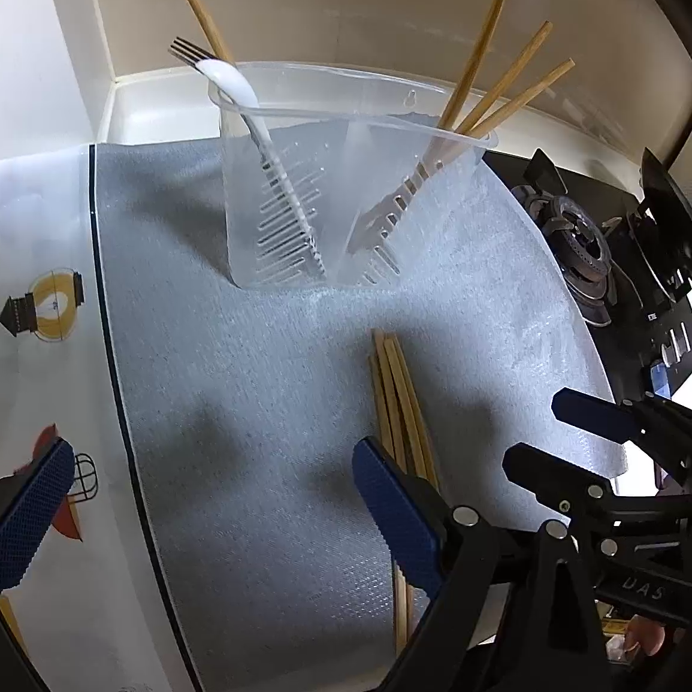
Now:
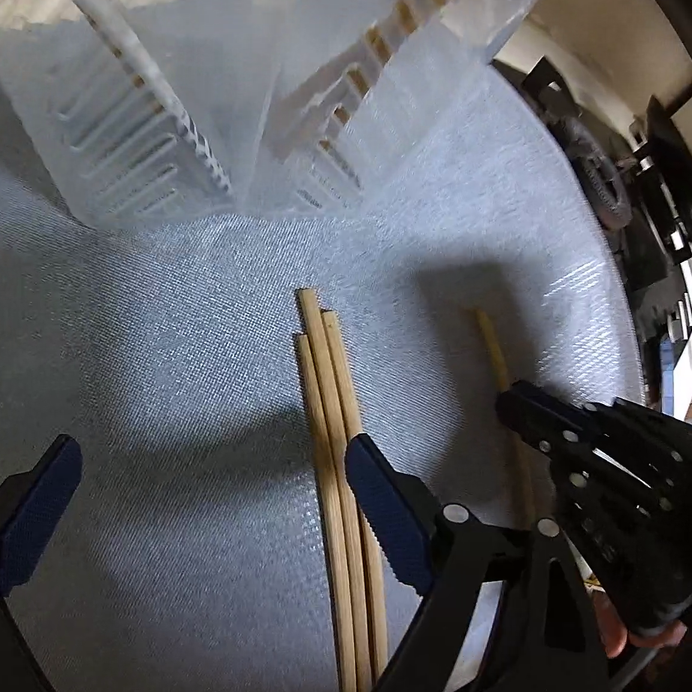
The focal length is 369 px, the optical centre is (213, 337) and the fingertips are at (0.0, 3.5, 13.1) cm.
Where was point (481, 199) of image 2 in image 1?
[478, 273]
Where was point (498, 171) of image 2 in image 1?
[490, 253]
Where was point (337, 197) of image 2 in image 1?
[384, 277]
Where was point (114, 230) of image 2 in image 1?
[258, 291]
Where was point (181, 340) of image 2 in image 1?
[300, 356]
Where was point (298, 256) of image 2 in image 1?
[363, 312]
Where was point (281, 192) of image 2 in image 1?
[354, 274]
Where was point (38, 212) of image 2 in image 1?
[207, 275]
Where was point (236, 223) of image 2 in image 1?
[328, 292]
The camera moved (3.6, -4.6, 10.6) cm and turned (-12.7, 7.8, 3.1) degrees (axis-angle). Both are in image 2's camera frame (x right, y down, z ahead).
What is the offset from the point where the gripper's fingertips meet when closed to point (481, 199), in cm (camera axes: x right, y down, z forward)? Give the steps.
In image 1: (478, 273)
Lens distortion: too large to triangulate
Depth by eye ~ 15.9 cm
Right of the camera ~ 15.3 cm
Down from the camera ~ -7.9 cm
Offset = (right, down, depth) - fingertips = (15.3, -7.9, 15.9) - (0.0, 3.5, 13.1) = (15.3, -11.4, 2.8) cm
Between the fingers? no
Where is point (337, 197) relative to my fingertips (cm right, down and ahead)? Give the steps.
In image 1: (384, 277)
Lens distortion: too large to triangulate
Depth by eye ~ 14.1 cm
Right of the camera ~ 5.2 cm
Down from the camera ~ -5.9 cm
Offset = (right, down, depth) - fingertips = (5.2, -5.9, 14.1) - (0.0, 3.5, 13.1) = (5.2, -9.4, 1.0) cm
Between the fingers? no
